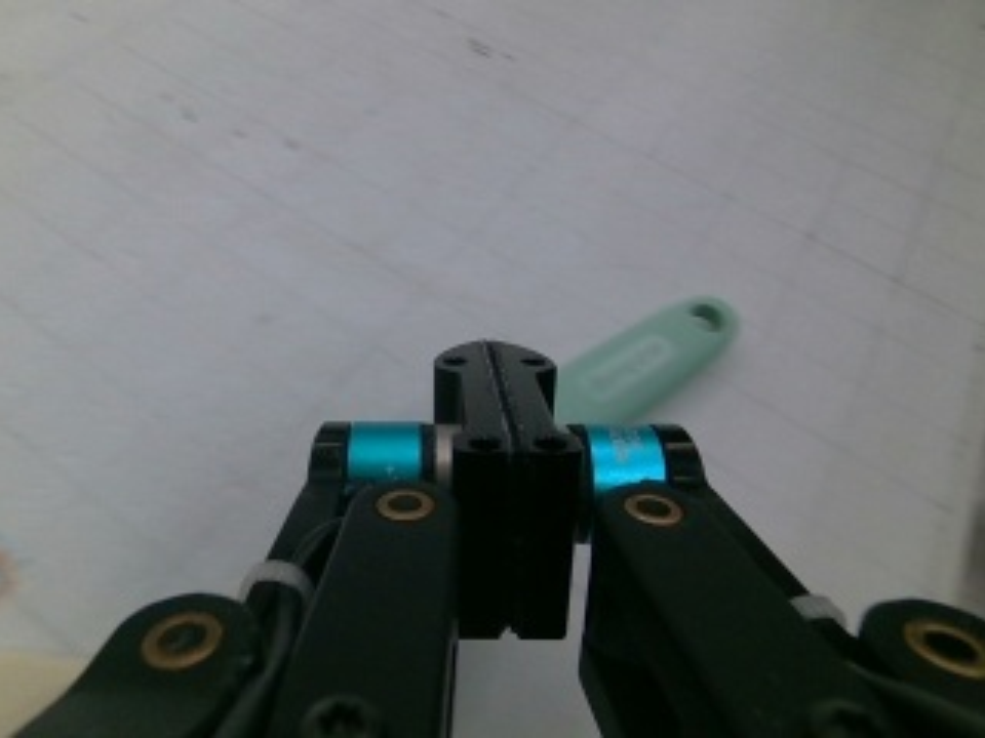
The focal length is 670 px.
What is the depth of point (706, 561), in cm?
6.2
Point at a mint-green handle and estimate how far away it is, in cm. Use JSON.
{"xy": [629, 370], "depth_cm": 14.0}
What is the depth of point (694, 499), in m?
0.071
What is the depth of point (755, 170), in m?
0.192
